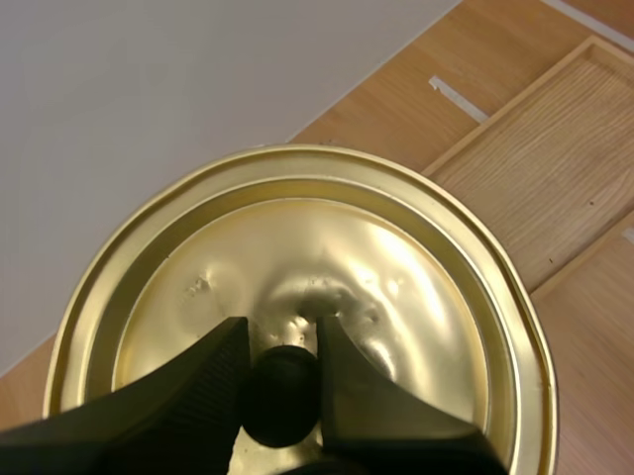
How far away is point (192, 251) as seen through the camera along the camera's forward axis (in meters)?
0.158

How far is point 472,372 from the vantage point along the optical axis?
0.141 meters

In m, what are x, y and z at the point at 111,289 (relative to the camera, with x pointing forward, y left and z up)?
(0.148, 0.082, -0.020)

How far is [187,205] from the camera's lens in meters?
0.153

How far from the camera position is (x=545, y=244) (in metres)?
0.388

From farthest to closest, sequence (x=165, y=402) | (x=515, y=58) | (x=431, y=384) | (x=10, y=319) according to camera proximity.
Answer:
1. (x=515, y=58)
2. (x=10, y=319)
3. (x=431, y=384)
4. (x=165, y=402)

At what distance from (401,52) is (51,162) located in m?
0.455

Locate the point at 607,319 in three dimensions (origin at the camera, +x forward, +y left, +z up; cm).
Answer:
(35.5, -26.4, -7.7)

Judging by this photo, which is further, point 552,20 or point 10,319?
point 552,20

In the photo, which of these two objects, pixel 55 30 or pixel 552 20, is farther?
pixel 552 20

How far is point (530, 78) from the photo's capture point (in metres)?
0.475

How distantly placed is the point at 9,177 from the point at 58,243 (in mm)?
91

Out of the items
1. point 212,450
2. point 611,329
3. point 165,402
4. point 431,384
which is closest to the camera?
point 165,402

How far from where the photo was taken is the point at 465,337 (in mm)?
143

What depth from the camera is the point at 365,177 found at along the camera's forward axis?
0.490ft

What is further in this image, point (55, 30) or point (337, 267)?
point (55, 30)

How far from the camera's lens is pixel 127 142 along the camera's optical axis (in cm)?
34.9

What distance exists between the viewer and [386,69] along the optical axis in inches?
21.39

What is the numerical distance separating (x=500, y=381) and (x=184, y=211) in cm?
13.4

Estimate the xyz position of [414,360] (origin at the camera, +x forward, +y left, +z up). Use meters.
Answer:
(0.145, -0.034, -0.047)

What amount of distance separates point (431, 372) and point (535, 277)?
0.291 m

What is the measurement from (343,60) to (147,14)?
229 millimetres

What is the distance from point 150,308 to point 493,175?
391 mm
